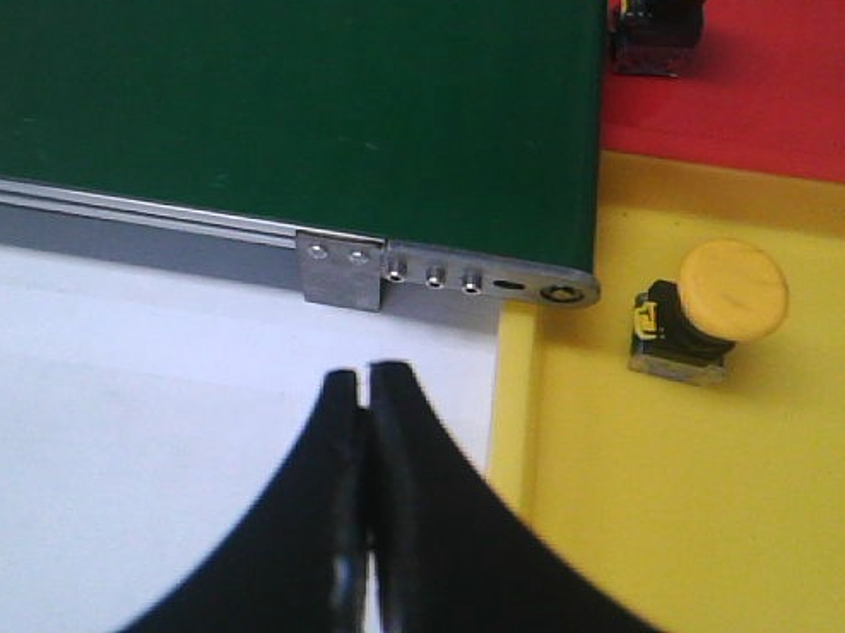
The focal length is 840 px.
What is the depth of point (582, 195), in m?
0.321
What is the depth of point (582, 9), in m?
0.359
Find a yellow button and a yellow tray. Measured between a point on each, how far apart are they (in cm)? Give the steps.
Yellow button: at (732, 289), depth ≈ 29.6 cm
Yellow tray: at (744, 503), depth ≈ 33.4 cm
Offset across the image ≈ 9.0 cm
Depth offset = 33.4 - 29.6 = 3.8 cm
Total distance = √(offset across the image² + depth offset²) = √(9.0² + 3.8²) = 9.8 cm
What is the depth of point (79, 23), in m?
0.352
